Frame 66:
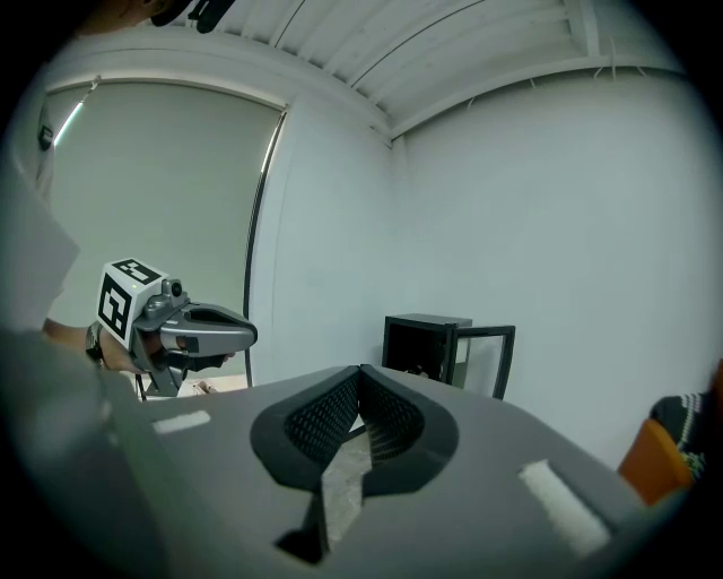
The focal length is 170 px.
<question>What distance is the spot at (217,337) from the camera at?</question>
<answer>Approx. 0.14 m</answer>
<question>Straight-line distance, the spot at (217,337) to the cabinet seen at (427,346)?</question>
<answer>Approx. 1.11 m</answer>
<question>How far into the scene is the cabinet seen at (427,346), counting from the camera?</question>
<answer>Approx. 1.03 m</answer>
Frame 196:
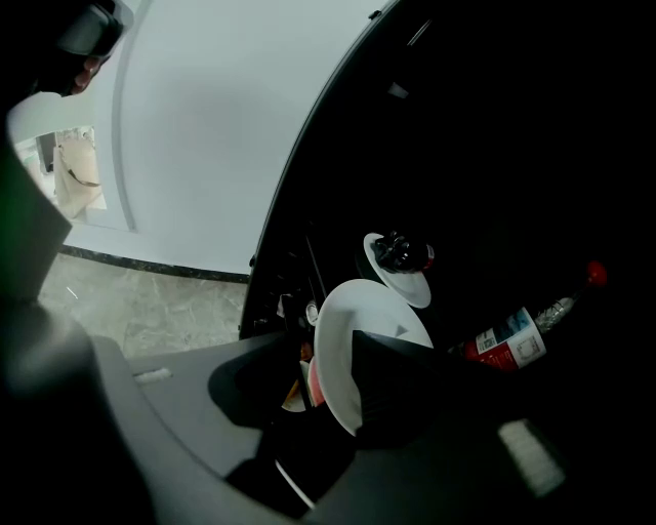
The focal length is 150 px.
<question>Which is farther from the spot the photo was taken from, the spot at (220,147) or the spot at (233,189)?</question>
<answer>The spot at (233,189)</answer>
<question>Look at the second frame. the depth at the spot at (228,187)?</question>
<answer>Approx. 0.40 m</answer>
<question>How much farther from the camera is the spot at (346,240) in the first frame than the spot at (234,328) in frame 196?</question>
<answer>0.44 m</answer>
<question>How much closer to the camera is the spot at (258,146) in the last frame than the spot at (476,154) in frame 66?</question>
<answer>0.55 m</answer>
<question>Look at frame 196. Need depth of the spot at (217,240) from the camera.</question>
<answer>Approx. 0.54 m</answer>
